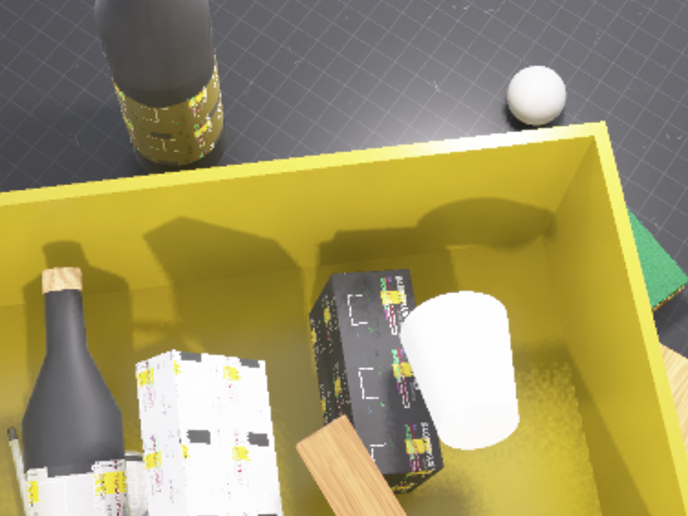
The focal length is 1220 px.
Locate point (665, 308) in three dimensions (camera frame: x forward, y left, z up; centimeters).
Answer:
(111.3, -29.4, -4.6)

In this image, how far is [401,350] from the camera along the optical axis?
981mm

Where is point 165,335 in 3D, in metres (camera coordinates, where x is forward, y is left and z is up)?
(1.085, 0.159, -0.069)

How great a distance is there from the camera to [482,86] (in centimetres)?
118.6

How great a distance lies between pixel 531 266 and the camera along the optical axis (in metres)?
1.119

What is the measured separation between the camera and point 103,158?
3.761 ft

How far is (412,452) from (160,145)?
0.349 metres

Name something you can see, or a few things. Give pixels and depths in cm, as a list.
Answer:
- cup (463, 366): 89.1 cm
- box (211, 478): 84.4 cm
- bottle (161, 59): 92.5 cm

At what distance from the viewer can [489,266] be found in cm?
111.8

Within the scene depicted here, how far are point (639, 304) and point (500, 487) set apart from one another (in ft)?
0.812

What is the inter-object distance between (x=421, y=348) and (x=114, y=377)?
0.995 ft

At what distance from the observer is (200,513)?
0.827 metres

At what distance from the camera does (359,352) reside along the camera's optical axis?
38.30 inches

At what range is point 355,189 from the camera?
957 millimetres
